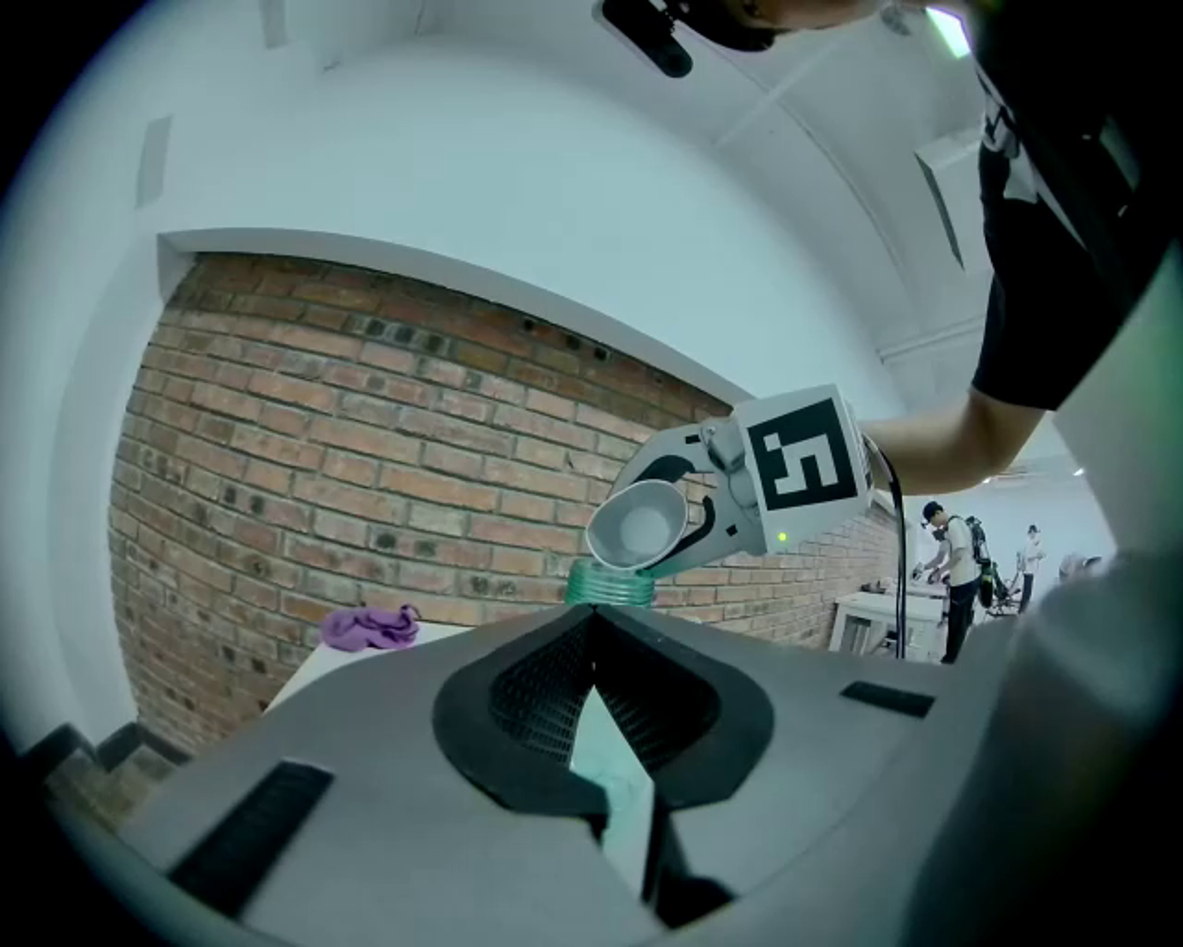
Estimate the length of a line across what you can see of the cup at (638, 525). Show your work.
True span ≈ 6.3 cm
Opposite edges: (610, 497), (666, 553)
Span in the image = sqrt((666 - 610)^2 + (553 - 497)^2) = 79 px
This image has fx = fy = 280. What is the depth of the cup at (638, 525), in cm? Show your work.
Depth = focal length * true span / span in the image = 280 * 6.3 / 79 = 22.3 cm
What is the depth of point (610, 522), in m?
0.22
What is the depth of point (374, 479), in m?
0.46
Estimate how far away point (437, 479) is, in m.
0.51
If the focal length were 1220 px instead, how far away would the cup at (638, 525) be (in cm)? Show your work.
Depth = focal length * true span / span in the image = 1220 * 6.3 / 79 = 97.3 cm
